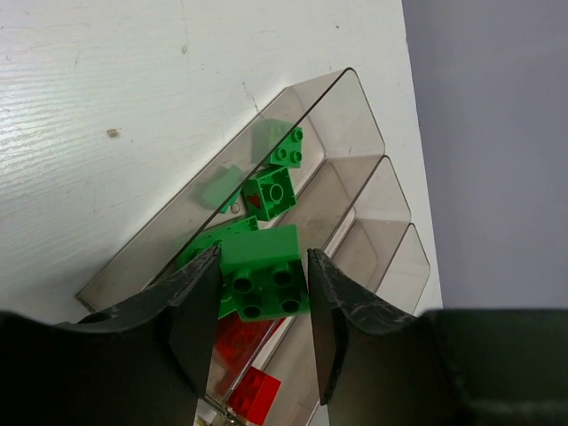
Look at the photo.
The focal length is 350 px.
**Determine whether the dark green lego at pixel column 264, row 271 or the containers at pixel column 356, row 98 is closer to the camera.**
the dark green lego

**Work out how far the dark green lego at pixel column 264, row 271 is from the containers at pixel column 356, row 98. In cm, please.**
18.0 centimeters

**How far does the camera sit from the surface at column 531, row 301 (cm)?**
51.9 centimeters

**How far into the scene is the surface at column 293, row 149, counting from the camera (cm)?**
26.6 centimeters

